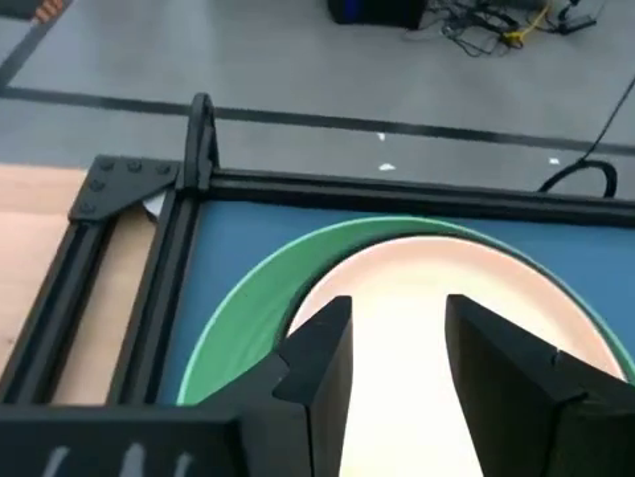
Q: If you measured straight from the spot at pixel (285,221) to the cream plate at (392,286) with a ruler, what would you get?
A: approx 10.6 cm
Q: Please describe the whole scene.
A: A pale pinkish-cream round object lies over a larger green one on a blue surface, with two black gripper fingers in the foreground. A black metal frame runs along the far and left sides of the blue surface, with light wood visible at the left. Beyond the frame is a grey floor with dark lines, some tangled cables and a dark object near the top edge.
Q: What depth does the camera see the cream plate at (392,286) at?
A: Approximately 26.1 cm.
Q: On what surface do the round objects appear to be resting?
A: A blue surface.
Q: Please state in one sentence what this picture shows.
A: The picture shows two black gripper fingers in front of a pale, round, plate-like object that overlaps a larger green one on a blue surface.
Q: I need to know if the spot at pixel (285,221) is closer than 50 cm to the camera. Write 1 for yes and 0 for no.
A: 1
